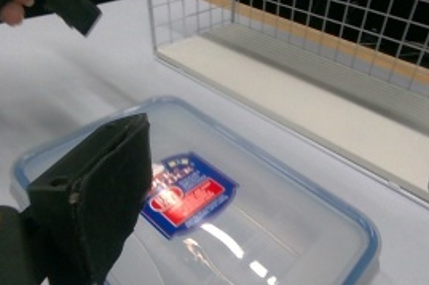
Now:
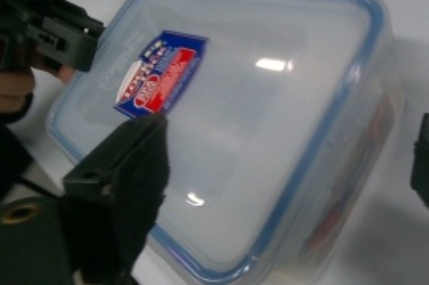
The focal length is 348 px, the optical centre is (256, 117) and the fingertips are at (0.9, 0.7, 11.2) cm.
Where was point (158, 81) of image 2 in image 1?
[181, 197]
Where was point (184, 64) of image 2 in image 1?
[211, 194]
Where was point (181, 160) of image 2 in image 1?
out of view
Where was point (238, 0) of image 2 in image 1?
[263, 166]
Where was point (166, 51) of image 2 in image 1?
[193, 173]
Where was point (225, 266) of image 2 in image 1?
out of view
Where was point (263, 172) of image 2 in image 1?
out of view
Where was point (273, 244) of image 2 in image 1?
out of view
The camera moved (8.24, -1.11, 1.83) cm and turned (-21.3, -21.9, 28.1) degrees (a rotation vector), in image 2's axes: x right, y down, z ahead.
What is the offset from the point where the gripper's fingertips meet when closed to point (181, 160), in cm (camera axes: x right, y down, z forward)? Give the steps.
Same point in image 1: out of view, so can't triangulate
Estimated depth ≈ 14.3 cm
Right of the camera = (x - centre x) * depth / focal length = (181 - 256) * 14.3 / 348 = -3.1 cm
Down from the camera = (y - centre y) * depth / focal length = (160 - 117) * 14.3 / 348 = 1.8 cm
Offset = (right, down, depth) - fingertips = (-3.1, 1.8, 14.3) - (0.9, 0.7, 11.2) = (-4.0, 1.1, 3.1) cm
Would the fingertips close on that exact spot? no
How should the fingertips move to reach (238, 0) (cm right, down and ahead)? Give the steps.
Same point in image 1: (263, 166)
Lens distortion: small
With the camera's turn undone = (263, 166) rotated by (21.3, 21.9, -28.1) degrees = (393, -9)
Parallax in x = 393 - 238 = 155 px
Pixels from centre = 393 - 256 = 137 px
Depth = (focal length * move right - pixels from centre * move ahead) / parallax = (348 * 8.24 - 137 * 1.83) / 155 = (2867.52 - 250.71) / 155 = 2616.81 / 155 = 16.9 cm
Right of the camera = (x - centre x) * depth / focal length = (238 - 256) * 16.9 / 348 = -0.9 cm
Down from the camera = (y - centre y) * depth / focal length = (0 - 117) * 16.9 / 348 = -5.7 cm
Offset = (right, down, depth) - fingertips = (-0.9, -5.7, 16.9) - (0.9, 0.7, 11.2) = (-1.8, -6.4, 5.7) cm
Would the fingertips close on that exact spot? no
